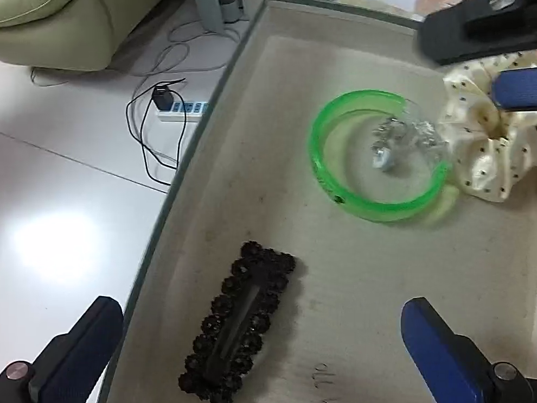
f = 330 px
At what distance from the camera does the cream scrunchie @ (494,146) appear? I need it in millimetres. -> Approximately 151 millimetres
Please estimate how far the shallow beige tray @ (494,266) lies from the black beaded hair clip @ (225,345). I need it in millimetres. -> Approximately 145 millimetres
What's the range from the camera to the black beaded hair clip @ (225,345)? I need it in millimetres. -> Approximately 140 millimetres
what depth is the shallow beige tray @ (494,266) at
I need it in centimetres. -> Approximately 15 centimetres
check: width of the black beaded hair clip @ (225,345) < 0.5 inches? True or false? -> False
